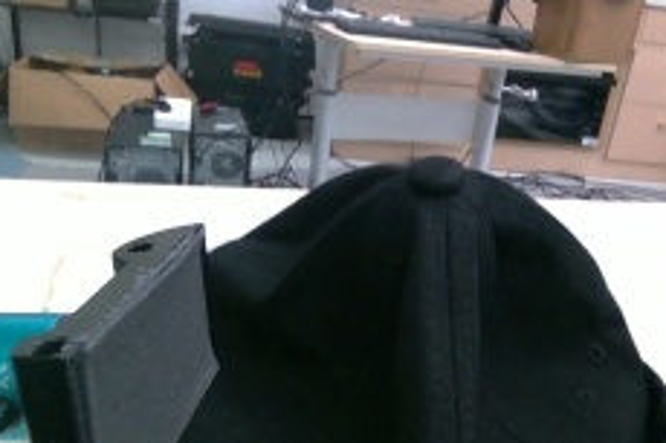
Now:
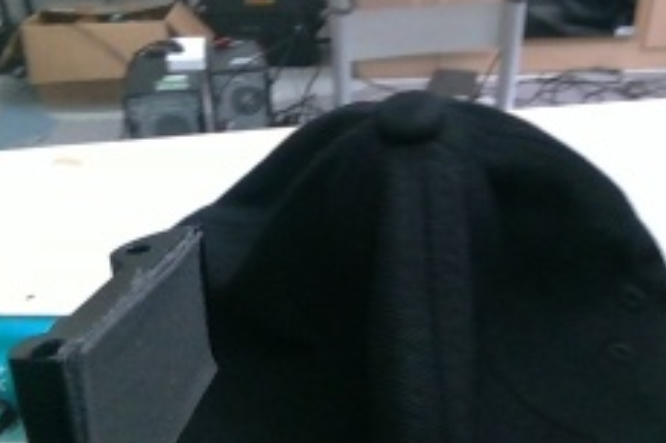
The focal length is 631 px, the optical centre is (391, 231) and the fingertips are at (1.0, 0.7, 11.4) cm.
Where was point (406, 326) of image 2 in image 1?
[430, 341]
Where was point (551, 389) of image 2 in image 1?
[528, 420]
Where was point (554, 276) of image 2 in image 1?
[535, 325]
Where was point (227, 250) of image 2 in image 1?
[259, 275]
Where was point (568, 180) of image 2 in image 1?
[554, 244]
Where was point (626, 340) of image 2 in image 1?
[591, 387]
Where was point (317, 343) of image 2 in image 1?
[336, 359]
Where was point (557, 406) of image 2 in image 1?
[532, 434]
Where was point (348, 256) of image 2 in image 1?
[375, 283]
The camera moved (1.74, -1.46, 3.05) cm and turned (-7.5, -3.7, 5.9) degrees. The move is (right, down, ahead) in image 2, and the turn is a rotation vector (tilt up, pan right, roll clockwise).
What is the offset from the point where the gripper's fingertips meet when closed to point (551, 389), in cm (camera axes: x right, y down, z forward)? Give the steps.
In image 1: (528, 420)
Lens distortion: small
With the camera's turn undone = (528, 420) rotated by (7.5, 3.7, -5.9) degrees = (581, 319)
Parallax in y = 319 − 389 = -70 px
Pixels from centre = 319 − 231 = 88 px
Depth = (focal length × move down − pixels from centre × move ahead) / parallax = (631 × (-1.46) − 88 × 3.05) / (-70) = (-921.26 − 268.4) / (-70) = -1189.66 / (-70) = 17.0 cm
Right of the camera = (x − centre x) × depth / focal length = (551 − 391) × 17.0 / 631 = 4.3 cm
Down from the camera = (y − centre y) × depth / focal length = (389 − 231) × 17.0 / 631 = 4.3 cm
From the fingertips = (right, down, depth) − fingertips = (4.3, 4.3, 17.0) − (1.0, 0.7, 11.4) = (3.3, 3.6, 5.6) cm
Would closing now pinch that exact spot? no
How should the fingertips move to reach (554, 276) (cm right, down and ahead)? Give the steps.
In image 1: (535, 325)
Lens distortion: small
With the camera's turn undone = (535, 325) rotated by (7.5, 3.7, -5.9) degrees = (582, 225)
Parallax in y = 225 − 276 = -51 px
Pixels from centre = 225 − 231 = -6 px
Depth = (focal length × move down − pixels from centre × move ahead) / parallax = (631 × (-1.46) − (-6) × 3.05) / (-51) = (-921.26 − (-18.3)) / (-51) = -902.96 / (-51) = 17.7 cm
Right of the camera = (x − centre x) × depth / focal length = (554 − 391) × 17.7 / 631 = 4.6 cm
Down from the camera = (y − centre y) × depth / focal length = (276 − 231) × 17.7 / 631 = 1.3 cm
From the fingertips = (right, down, depth) − fingertips = (4.6, 1.3, 17.7) − (1.0, 0.7, 11.4) = (3.6, 0.6, 6.3) cm
Would closing now pinch that exact spot? no
